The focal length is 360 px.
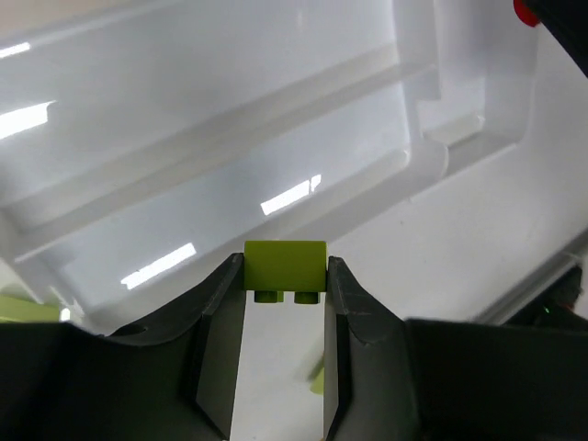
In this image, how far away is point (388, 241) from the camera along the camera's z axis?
322 millimetres

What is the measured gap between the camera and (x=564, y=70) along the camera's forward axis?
1.174 feet

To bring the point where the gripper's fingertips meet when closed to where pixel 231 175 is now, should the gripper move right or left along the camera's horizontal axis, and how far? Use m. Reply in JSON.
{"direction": "left", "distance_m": 0.033}

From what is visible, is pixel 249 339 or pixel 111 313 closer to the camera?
pixel 111 313

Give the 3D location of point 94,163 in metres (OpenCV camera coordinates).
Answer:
(-0.105, -0.031, 0.188)

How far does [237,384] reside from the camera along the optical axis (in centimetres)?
29.5

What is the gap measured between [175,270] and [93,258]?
0.05m

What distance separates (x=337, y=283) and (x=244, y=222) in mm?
143

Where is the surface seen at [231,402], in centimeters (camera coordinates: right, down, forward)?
(-2.0, 5.8, 11.6)

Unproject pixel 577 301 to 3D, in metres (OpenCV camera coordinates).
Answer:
(0.452, 0.124, 0.569)

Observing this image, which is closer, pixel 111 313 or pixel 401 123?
pixel 111 313

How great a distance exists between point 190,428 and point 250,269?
0.07 meters

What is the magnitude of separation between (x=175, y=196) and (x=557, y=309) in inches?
21.61

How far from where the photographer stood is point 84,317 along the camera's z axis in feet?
0.68

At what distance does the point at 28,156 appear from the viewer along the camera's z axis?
0.17 m

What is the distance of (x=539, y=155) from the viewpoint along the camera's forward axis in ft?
1.28

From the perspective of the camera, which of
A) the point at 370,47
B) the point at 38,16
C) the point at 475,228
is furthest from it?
the point at 475,228

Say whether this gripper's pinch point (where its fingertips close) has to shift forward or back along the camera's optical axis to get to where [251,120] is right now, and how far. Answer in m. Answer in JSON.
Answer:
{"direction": "forward", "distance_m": 0.071}

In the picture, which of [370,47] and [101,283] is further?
[370,47]

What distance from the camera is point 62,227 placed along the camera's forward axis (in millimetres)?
184

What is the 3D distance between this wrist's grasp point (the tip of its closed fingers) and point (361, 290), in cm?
5.3

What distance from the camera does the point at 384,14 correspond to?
238 mm

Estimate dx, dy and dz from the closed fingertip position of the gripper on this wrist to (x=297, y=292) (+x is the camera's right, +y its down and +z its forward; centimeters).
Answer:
(0.7, 1.0, -1.1)

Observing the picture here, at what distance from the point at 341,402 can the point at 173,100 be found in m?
0.18

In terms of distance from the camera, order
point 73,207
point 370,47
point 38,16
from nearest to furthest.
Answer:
point 38,16 → point 73,207 → point 370,47

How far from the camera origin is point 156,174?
20.5cm

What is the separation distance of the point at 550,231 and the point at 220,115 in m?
0.46
